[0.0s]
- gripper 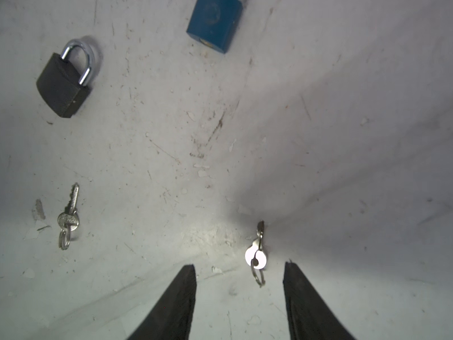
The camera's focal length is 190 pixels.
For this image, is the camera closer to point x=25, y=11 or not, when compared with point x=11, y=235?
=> yes
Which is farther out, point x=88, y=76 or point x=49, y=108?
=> Point x=49, y=108, it's more distant.
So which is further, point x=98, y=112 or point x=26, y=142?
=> Farther: point x=26, y=142
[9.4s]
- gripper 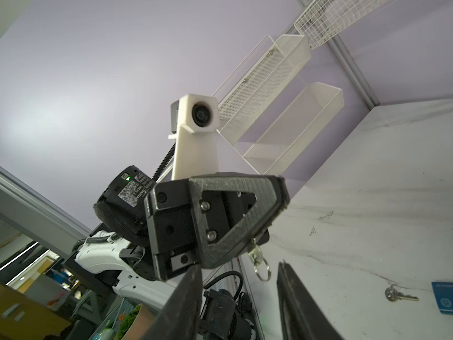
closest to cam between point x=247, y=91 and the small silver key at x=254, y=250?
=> It looks like the small silver key at x=254, y=250 is nearer.
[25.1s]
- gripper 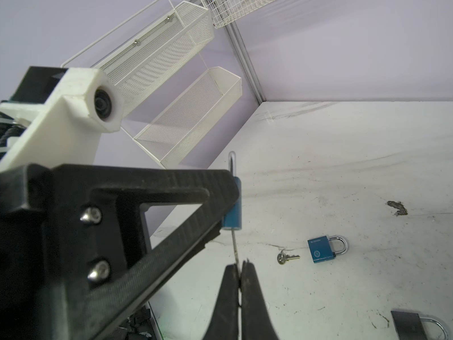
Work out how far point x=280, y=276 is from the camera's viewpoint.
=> About 35.1 cm from the camera.
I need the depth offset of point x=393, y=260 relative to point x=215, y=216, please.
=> It's 18.9 cm farther away.
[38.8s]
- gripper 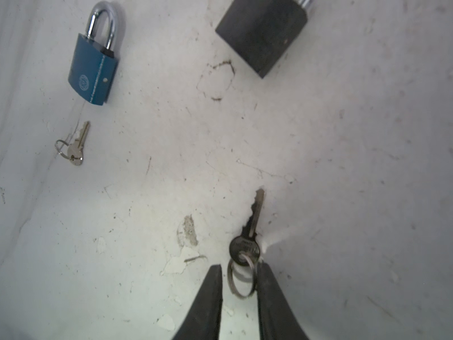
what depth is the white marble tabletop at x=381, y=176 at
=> I'd estimate 7.1 cm.
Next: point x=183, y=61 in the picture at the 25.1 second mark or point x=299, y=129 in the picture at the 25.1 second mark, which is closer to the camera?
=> Point x=183, y=61 in the picture at the 25.1 second mark, by the look of it.
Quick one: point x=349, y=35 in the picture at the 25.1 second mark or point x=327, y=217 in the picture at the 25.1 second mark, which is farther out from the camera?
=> That would be point x=349, y=35 in the picture at the 25.1 second mark.
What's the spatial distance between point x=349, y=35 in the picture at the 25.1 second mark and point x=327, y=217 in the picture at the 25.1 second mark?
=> It comes to 41.8 cm.
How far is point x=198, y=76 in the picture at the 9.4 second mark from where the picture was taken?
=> The camera is 60.5 cm from point x=198, y=76 in the picture at the 9.4 second mark.
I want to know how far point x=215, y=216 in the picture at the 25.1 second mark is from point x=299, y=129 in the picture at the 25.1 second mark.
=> Estimated: 54.7 cm.
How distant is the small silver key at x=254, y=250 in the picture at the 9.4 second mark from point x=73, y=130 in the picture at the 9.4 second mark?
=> About 69.4 cm apart.
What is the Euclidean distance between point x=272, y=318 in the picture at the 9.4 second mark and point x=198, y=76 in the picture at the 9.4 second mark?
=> Around 65.3 cm.
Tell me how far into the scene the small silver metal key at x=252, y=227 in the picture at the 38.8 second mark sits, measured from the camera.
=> It's 10.0 cm away.
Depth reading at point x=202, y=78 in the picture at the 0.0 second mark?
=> Roughly 11.9 cm from the viewpoint.
